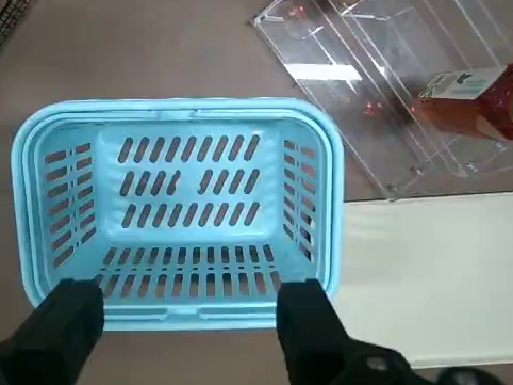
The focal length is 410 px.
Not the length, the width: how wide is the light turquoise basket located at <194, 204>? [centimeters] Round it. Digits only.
32

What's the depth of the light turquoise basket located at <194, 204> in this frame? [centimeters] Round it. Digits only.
58

